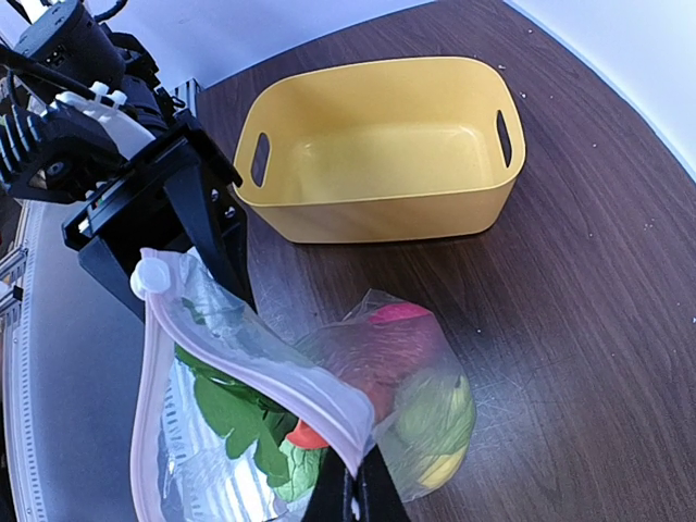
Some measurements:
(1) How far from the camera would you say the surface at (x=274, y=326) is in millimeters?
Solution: 428mm
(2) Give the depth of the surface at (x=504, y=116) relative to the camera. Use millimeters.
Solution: 376mm
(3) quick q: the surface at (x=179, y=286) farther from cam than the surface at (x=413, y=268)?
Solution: no
